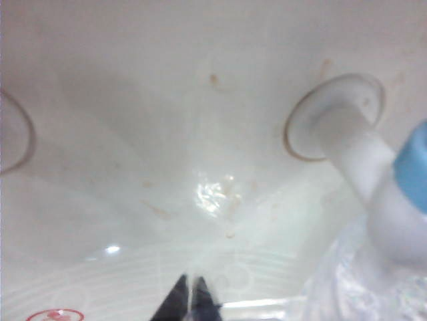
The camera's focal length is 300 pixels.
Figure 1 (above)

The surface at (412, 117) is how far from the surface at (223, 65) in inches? 3
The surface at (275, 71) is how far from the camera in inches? 3
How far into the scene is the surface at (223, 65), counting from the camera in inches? 3
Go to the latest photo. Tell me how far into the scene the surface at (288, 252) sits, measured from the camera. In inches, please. 6
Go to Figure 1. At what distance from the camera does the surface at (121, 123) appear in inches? 3
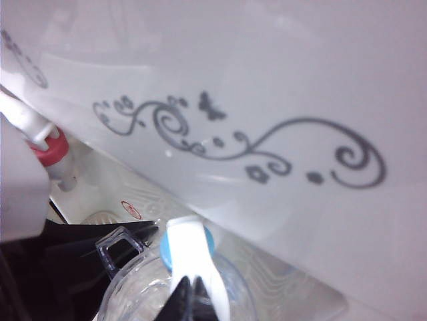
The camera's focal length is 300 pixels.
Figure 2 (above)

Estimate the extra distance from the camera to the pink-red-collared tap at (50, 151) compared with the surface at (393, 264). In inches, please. 4
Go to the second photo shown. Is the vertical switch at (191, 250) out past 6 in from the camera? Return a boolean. False
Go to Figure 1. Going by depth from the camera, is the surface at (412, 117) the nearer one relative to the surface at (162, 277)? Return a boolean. True
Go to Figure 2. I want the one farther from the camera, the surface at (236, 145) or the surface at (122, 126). surface at (122, 126)
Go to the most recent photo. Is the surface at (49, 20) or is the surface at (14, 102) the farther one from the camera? surface at (14, 102)
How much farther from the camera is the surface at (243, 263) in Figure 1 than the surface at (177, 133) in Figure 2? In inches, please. 3
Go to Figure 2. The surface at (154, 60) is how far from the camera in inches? 3
